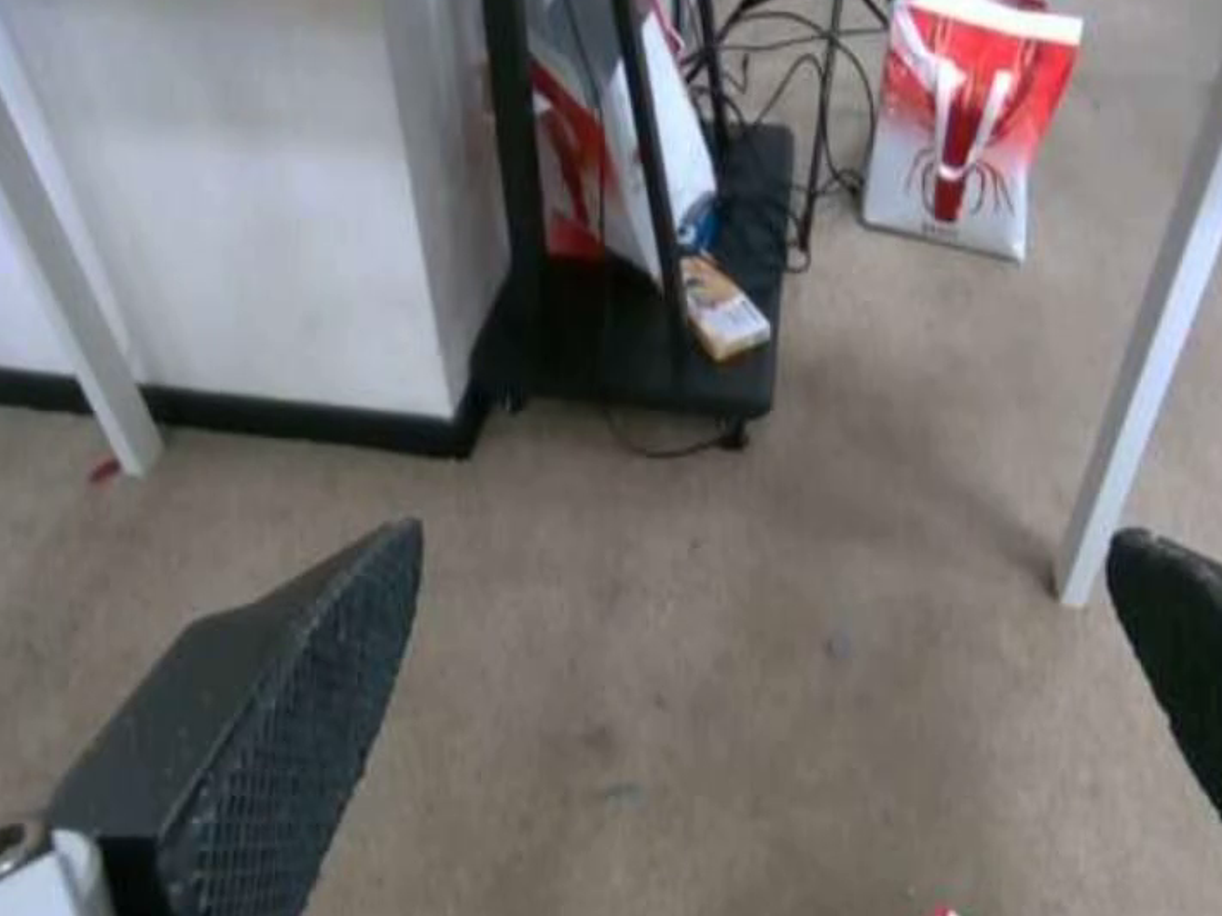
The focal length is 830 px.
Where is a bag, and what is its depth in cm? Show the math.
Position in the image: (977, 71)
Endpoints: (882, 90), (1043, 132)
Apparent size = √((1043 − 882)² + (132 − 90)²) = 166 px
Actual size ≈ 26.4 cm
Depth = focal length × actual size ÷ apparent size = 830 × 26.4 ÷ 166 = 132.0 cm
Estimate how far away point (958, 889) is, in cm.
77.1
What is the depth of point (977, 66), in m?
1.328
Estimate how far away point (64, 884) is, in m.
0.060
